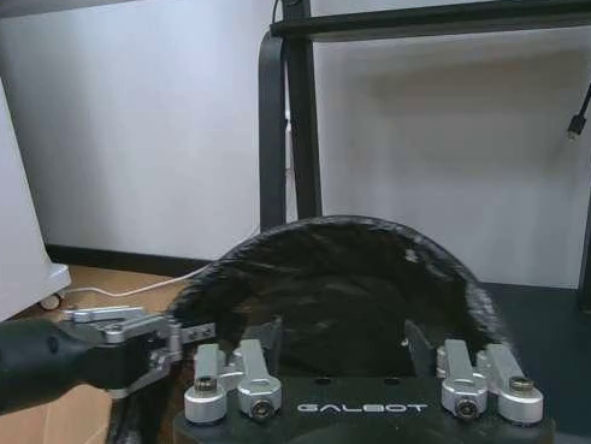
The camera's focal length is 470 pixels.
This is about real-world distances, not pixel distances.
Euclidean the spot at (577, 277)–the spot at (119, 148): 112 cm
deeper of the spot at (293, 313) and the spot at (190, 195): The spot at (190, 195)
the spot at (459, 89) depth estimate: 88 cm
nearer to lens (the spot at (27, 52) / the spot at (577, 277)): The spot at (577, 277)
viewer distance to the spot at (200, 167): 117 cm
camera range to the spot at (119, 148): 125 cm
